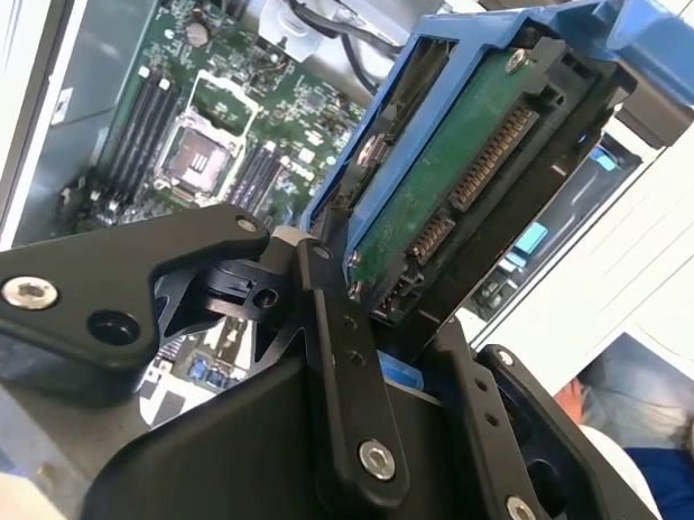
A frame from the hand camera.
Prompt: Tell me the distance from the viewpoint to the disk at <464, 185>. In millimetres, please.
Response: 102mm

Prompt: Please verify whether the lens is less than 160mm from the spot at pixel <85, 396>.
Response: yes

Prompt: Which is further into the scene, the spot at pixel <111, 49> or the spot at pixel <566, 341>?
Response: the spot at pixel <566, 341>

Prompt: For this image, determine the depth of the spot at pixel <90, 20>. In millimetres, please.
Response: 309mm

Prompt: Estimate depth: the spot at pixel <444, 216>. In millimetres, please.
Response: 104mm

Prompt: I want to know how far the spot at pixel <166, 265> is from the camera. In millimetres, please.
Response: 84mm

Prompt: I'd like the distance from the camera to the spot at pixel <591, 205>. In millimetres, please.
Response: 376mm

